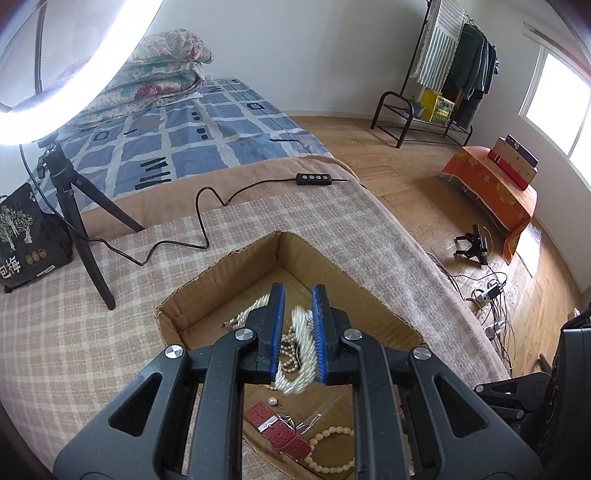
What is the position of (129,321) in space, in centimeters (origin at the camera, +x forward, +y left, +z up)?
(19.6, 19.4, -10.2)

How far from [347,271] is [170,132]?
0.595m

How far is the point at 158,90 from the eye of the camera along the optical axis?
62.0 centimetres

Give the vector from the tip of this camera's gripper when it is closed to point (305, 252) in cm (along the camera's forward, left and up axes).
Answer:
(11.2, -1.0, 1.4)

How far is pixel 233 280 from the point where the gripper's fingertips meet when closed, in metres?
0.122

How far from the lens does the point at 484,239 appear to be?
2.578 feet

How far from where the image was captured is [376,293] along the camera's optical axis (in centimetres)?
27.9

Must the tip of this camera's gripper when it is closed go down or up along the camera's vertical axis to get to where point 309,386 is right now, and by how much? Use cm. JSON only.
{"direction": "down", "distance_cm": 11.9}

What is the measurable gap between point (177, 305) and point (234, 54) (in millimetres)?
1410

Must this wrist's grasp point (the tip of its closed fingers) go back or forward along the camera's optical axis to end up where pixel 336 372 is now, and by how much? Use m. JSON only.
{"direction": "back", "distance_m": 0.067}

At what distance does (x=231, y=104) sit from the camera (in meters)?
0.733

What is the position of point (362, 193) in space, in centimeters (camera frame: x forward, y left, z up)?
(40.9, -12.2, 7.5)

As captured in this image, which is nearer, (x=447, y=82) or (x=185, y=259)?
(x=185, y=259)

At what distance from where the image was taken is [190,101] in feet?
2.327

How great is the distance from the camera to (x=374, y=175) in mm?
1135

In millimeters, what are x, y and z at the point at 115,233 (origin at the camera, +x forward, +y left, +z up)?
(268, 279, 0)

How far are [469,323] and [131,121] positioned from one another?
104.6 cm

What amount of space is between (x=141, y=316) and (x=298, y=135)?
0.564m

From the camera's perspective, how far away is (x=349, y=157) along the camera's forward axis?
1.217 m

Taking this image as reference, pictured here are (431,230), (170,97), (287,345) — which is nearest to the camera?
(287,345)

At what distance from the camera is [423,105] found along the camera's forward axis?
1.486m

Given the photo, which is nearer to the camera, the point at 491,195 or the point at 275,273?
the point at 275,273

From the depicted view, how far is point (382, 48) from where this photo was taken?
1277mm

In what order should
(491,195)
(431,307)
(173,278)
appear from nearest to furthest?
(173,278), (431,307), (491,195)

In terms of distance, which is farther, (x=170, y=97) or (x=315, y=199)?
(x=170, y=97)

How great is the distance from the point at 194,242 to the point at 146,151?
363 millimetres

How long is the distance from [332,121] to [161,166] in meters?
1.478
